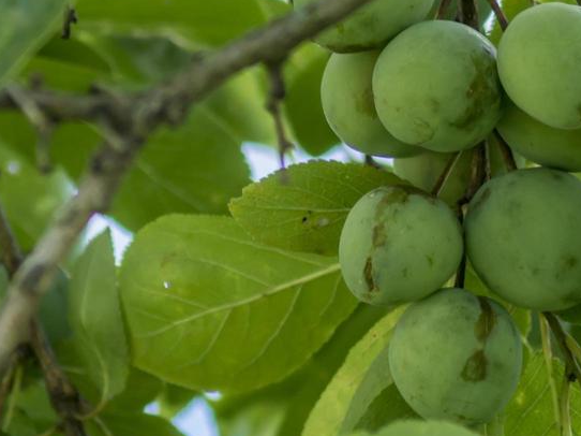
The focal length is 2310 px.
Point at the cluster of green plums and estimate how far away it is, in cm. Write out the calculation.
Location: (456, 118)
Edges: (418, 411), (536, 4)
Apparent size = √((536 - 418)² + (411 - 4)²) = 424 px
Real size ≈ 7.7 cm
Depth = focal length × real size / apparent size = 2310 × 7.7 / 424 = 42.0 cm
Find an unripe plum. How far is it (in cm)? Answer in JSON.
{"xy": [536, 237], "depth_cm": 41.7}
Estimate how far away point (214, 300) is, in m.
0.487
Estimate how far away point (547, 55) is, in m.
0.407
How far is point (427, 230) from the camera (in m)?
0.422
